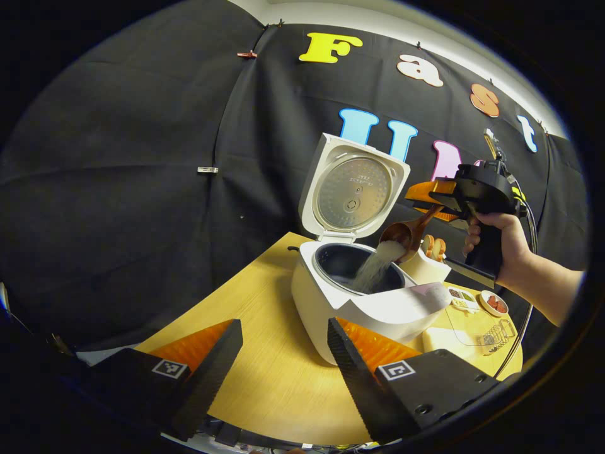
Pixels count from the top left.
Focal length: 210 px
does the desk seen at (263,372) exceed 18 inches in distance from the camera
No
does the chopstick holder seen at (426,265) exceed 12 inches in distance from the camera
Yes
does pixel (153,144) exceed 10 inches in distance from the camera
Yes
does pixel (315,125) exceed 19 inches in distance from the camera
Yes
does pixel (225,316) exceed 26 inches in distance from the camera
No
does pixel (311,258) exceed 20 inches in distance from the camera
No
